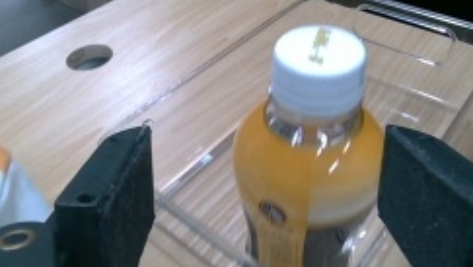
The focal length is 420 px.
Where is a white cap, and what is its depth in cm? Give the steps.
Location: (320, 55)
Edges: (274, 68), (363, 75)
Size in pixels = sqrt((363 - 274)^2 + (75 - 68)^2) = 89 px
Physical size ≈ 2.8 cm
Depth = focal length * physical size / size in pixels = 420 * 2.8 / 89 = 13.2 cm
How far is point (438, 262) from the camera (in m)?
0.077
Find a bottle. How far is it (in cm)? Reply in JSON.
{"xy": [308, 143], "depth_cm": 14.2}
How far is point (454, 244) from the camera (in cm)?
7.3
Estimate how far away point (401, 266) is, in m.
0.261
